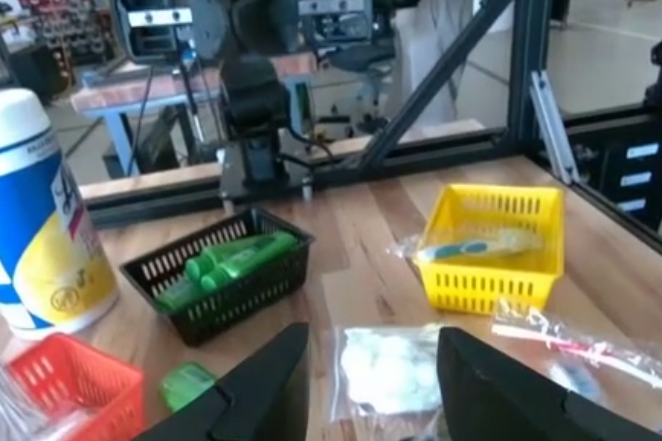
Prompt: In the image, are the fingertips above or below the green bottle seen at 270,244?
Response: Below

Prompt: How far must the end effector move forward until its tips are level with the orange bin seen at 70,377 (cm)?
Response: 23.6 centimetres

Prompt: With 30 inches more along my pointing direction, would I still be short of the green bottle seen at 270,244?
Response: No

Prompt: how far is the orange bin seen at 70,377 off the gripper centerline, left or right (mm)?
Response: 214 millimetres left

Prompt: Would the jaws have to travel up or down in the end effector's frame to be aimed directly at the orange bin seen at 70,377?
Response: Down

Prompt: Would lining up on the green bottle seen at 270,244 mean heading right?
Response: No

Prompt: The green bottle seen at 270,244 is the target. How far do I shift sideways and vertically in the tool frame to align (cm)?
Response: 6.6 centimetres left, 7.9 centimetres down

